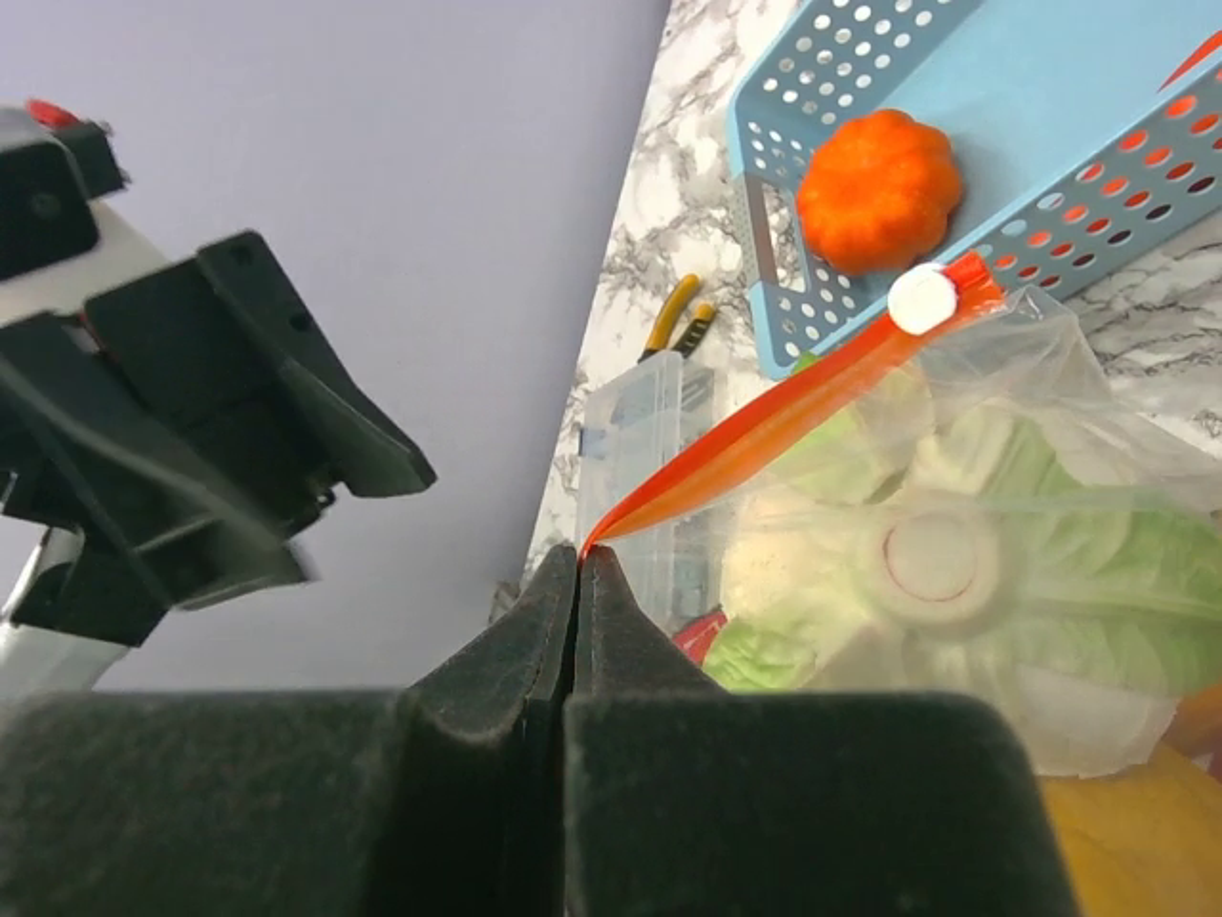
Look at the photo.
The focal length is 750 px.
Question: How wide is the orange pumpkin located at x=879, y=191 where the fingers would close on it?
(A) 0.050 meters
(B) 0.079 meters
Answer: (B) 0.079 meters

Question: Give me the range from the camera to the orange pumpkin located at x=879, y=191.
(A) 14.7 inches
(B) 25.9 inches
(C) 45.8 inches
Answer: (A) 14.7 inches

